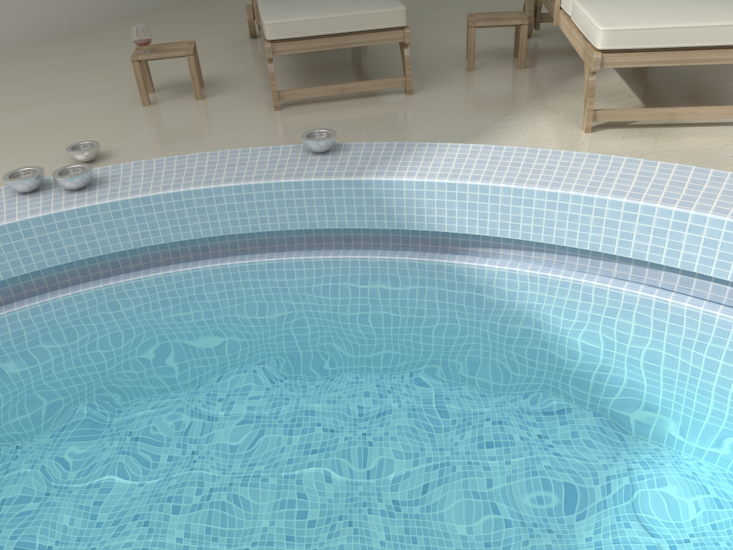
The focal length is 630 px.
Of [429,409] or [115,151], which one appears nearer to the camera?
[429,409]

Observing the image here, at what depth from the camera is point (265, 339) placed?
6.79 feet

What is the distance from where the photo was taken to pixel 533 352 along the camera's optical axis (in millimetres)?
1932

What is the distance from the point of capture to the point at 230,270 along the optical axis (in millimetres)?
2445

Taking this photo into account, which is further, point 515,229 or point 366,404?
point 515,229

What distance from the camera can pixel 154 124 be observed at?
3.16 meters

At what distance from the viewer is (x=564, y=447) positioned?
1620 mm

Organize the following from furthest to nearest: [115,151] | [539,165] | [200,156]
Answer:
[115,151] → [200,156] → [539,165]

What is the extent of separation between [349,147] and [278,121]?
0.71m

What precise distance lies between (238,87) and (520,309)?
2.29 metres

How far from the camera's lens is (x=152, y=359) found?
2.02 m

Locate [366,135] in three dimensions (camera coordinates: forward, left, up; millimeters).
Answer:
(2846, -2, 624)

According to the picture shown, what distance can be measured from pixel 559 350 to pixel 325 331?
739 millimetres

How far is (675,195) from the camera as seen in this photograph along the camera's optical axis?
201 centimetres

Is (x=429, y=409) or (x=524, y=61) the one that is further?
(x=524, y=61)

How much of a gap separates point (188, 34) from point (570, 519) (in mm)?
4610

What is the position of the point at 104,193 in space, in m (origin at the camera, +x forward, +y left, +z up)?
(2.30, 0.95, 0.29)

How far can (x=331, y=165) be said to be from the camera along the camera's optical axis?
2.39m

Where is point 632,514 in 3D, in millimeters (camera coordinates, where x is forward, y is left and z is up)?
(1444, -605, -545)

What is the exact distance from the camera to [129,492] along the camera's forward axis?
158 cm

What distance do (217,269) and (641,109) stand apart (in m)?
1.86

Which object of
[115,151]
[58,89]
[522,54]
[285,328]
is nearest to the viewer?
[285,328]

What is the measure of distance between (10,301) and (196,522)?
4.43 ft
